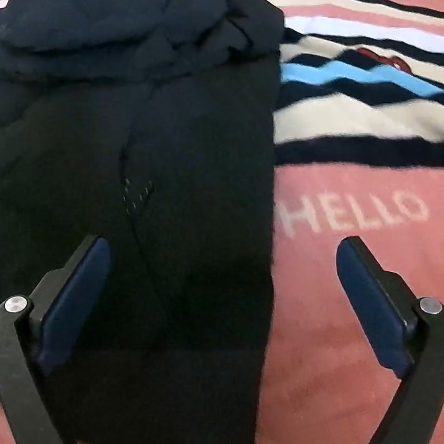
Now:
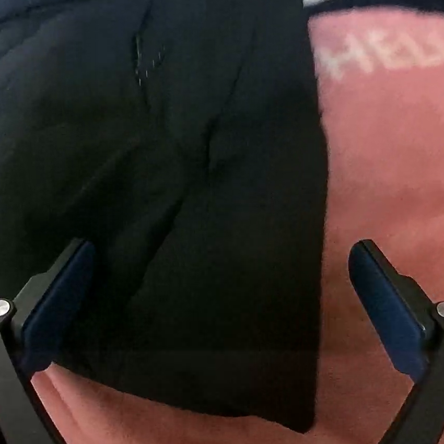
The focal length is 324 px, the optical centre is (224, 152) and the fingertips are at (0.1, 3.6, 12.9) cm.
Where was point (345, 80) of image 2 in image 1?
[295, 237]
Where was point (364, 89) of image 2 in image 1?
[310, 246]
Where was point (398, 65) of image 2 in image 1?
[341, 227]
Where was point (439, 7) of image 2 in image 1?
[392, 156]
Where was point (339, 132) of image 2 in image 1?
[284, 280]
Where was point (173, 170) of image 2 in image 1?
[154, 309]
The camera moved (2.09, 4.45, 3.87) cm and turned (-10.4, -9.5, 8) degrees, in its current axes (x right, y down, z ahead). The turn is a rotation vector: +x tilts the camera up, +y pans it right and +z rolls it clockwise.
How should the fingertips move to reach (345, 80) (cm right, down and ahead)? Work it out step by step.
In image 1: (295, 237)
Lens distortion: too large to triangulate
Estimated depth ≈ 15.3 cm
Right of the camera ≈ 6.1 cm
Down from the camera ≈ -3.7 cm
From the fingertips = (right, down, depth) - fingertips = (6.1, -3.7, 15.3) - (0.1, 3.6, 12.9) = (6.0, -7.3, 2.4) cm
Is that point where the fingertips would close? no
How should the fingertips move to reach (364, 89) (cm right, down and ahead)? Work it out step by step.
In image 1: (310, 246)
Lens distortion: too large to triangulate
Estimated depth ≈ 14.7 cm
Right of the camera ≈ 6.9 cm
Down from the camera ≈ -3.1 cm
From the fingertips = (right, down, depth) - fingertips = (6.9, -3.1, 14.7) - (0.1, 3.6, 12.9) = (6.8, -6.7, 1.8) cm
Is that point where the fingertips would close? no
